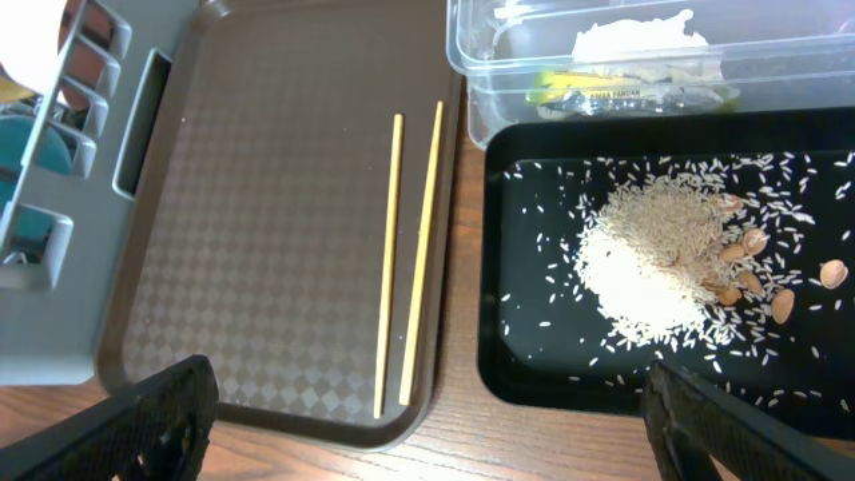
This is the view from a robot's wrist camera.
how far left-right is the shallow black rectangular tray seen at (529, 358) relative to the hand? right: 72 millimeters
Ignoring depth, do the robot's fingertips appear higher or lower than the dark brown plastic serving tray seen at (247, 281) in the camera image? lower
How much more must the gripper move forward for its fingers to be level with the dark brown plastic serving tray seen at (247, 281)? 246 millimeters
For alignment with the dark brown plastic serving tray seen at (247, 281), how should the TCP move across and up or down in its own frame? left: 151 millimeters and down: 114 millimeters
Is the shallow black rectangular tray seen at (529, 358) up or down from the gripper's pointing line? down
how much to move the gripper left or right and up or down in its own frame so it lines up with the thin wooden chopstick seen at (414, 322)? left: 8 millimeters and down: 117 millimeters
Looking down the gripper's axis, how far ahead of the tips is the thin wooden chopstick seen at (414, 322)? 192 millimeters
